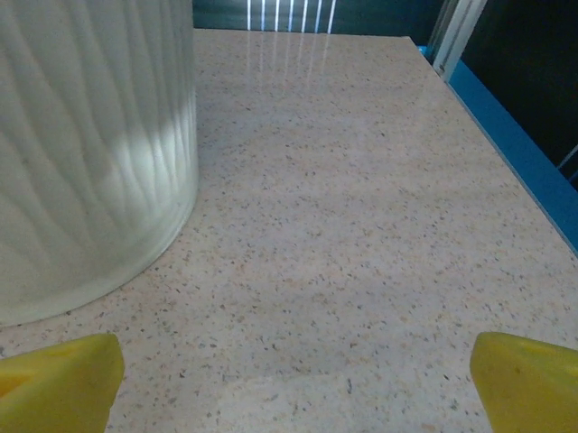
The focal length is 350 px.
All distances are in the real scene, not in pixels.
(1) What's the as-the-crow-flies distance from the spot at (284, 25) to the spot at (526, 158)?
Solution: 34 cm
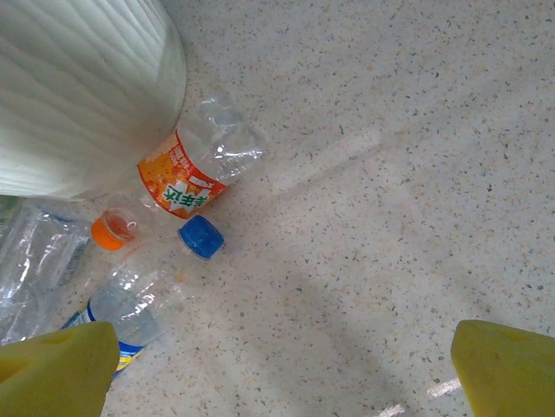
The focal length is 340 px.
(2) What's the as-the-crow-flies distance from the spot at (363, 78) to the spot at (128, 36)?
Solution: 18 cm
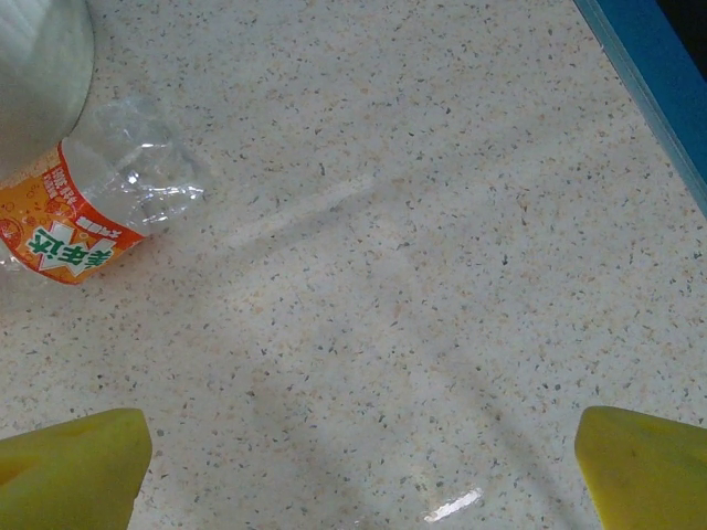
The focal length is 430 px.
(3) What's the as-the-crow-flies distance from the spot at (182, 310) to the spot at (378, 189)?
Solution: 13 cm
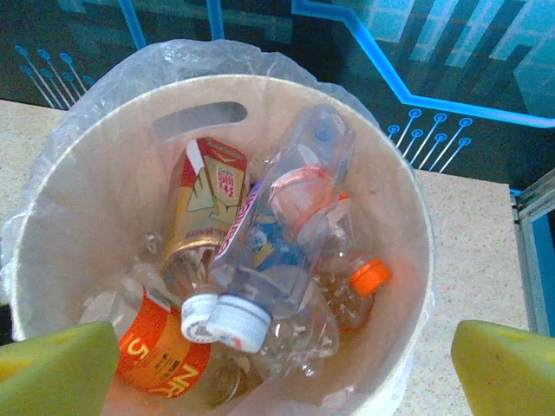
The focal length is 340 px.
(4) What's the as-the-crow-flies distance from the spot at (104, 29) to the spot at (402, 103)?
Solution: 43 cm
